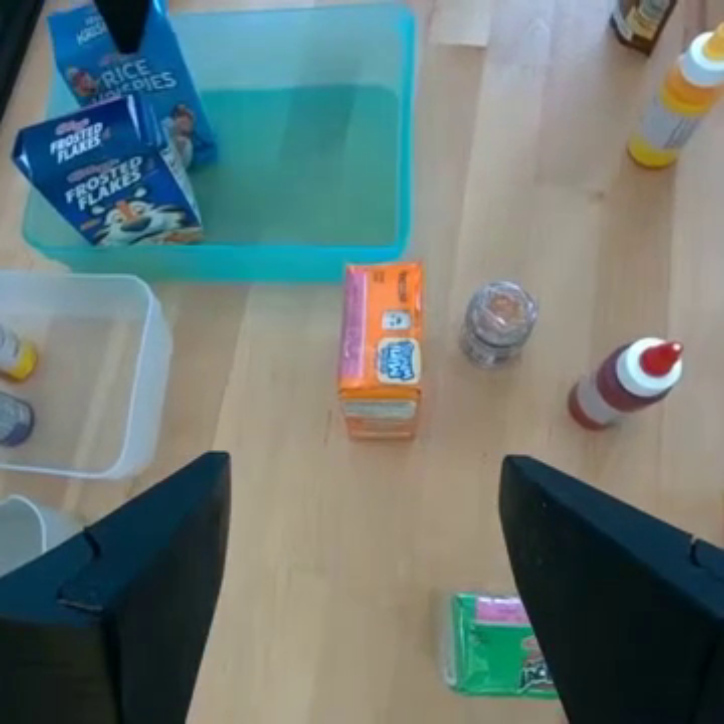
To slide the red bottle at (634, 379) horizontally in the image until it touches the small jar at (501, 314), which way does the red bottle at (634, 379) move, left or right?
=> Left.
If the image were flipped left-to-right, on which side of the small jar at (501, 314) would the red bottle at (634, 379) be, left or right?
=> Left.
